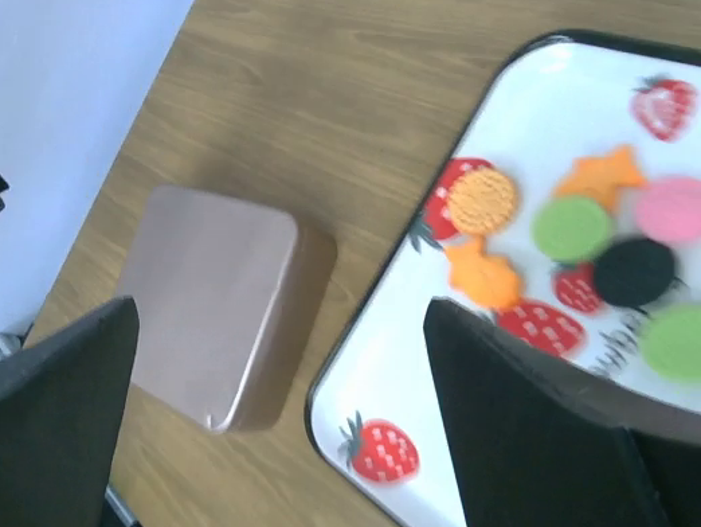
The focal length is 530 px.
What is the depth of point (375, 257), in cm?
45.5
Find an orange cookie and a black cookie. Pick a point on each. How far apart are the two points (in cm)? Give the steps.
Orange cookie: at (484, 198), depth ≈ 39.7 cm
Black cookie: at (637, 270), depth ≈ 32.5 cm
Offset in the image plane ≈ 9.1 cm
Depth offset = 39.7 − 32.5 = 7.2 cm
Distance = √(offset in the image plane² + depth offset²) = √(9.1² + 7.2²) = 11.6 cm
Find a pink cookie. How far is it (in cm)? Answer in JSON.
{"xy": [669, 203], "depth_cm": 32.9}
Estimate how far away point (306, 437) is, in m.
0.438
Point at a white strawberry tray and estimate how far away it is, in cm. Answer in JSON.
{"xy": [564, 102], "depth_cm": 38.8}
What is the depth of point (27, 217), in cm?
64.4
